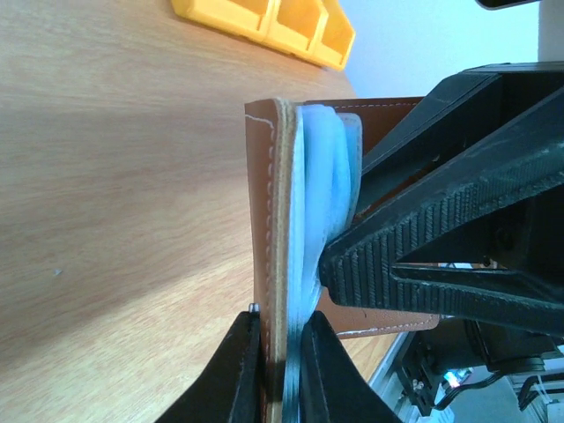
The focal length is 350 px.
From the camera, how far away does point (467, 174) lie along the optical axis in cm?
7.6

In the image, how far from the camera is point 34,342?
0.169 m

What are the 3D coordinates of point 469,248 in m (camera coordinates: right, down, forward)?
(0.067, 0.014, 0.121)

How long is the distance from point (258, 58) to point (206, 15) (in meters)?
0.118

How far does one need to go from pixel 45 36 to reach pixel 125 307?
7.87 inches

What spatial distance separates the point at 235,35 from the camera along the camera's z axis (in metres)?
0.447

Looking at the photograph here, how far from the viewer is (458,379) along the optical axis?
1.476ft

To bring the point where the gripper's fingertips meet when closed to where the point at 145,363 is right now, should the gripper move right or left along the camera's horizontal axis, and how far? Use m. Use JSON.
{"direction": "left", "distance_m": 0.080}

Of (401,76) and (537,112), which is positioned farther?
(401,76)

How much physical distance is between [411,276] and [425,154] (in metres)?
0.040

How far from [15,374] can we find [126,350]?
5.2 centimetres

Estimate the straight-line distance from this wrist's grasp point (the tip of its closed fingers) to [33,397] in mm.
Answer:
144

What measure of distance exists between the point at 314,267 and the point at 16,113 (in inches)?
8.75

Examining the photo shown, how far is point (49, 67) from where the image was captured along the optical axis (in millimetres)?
236

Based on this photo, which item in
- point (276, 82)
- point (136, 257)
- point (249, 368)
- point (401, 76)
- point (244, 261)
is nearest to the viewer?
point (249, 368)

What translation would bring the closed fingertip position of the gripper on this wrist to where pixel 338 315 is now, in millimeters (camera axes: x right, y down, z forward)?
(25, 11, 51)

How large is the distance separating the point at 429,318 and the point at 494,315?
0.234ft

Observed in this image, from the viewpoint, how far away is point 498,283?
90 mm

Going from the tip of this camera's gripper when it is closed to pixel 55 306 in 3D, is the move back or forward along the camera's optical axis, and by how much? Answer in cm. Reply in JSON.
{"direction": "forward", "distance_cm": 8.6}

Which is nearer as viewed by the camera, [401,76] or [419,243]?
[419,243]

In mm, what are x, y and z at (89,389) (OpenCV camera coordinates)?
(-99, 94, 177)

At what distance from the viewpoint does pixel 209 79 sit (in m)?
0.365

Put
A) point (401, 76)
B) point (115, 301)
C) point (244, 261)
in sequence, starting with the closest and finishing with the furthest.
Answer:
point (115, 301) → point (244, 261) → point (401, 76)

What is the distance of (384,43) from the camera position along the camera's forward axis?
710 mm

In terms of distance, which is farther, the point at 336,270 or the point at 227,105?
the point at 227,105

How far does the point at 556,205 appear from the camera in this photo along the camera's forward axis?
86 mm

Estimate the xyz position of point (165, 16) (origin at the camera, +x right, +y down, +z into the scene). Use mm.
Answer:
(-118, -200, 355)
